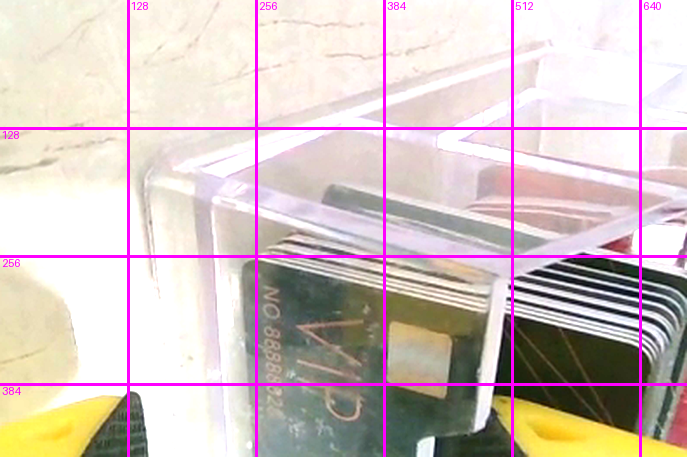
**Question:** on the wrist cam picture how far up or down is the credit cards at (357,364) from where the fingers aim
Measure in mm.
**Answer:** up by 10

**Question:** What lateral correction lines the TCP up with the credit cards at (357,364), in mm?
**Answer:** right by 8

